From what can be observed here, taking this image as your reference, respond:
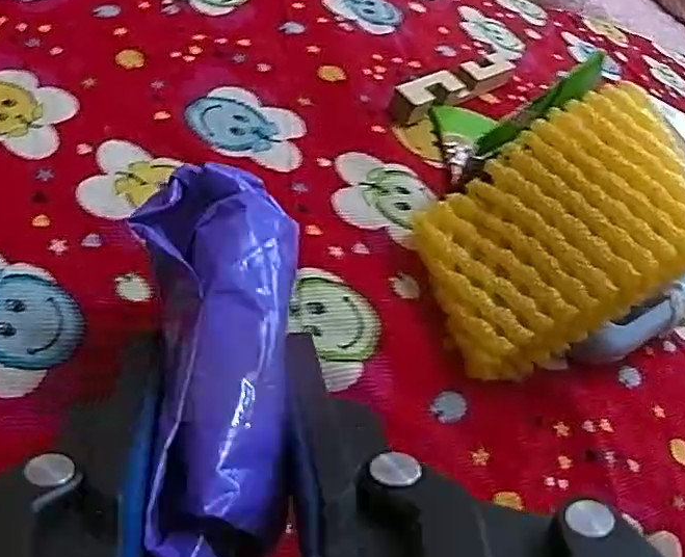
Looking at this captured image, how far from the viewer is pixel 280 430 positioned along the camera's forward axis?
0.316 ft

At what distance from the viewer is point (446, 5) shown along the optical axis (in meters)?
0.300

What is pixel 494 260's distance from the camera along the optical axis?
164 mm

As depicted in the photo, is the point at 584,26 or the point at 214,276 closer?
the point at 214,276

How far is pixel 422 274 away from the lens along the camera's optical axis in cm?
18.1

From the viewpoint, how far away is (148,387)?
97mm

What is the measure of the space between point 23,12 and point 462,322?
18.3cm

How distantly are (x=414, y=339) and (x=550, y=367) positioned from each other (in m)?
0.045

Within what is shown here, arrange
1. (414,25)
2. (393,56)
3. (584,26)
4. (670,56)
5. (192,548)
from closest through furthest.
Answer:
(192,548), (393,56), (414,25), (584,26), (670,56)

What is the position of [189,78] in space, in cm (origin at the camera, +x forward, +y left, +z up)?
(20.2, 5.0, 6.7)

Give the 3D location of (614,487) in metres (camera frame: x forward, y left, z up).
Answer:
(0.158, -0.076, -0.059)

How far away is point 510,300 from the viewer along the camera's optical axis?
158mm

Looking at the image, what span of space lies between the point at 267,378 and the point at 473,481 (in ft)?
0.240

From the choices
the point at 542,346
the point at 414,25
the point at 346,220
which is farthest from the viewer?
the point at 414,25

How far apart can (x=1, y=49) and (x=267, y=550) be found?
0.179 meters

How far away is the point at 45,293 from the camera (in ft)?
0.450

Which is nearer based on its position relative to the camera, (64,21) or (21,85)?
(21,85)

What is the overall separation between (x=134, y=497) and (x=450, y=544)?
4.1 cm

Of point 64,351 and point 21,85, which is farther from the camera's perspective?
point 21,85

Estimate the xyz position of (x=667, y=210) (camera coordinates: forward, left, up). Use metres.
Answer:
(0.151, -0.086, 0.015)

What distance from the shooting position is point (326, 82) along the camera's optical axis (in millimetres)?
224

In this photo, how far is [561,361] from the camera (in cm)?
18.1
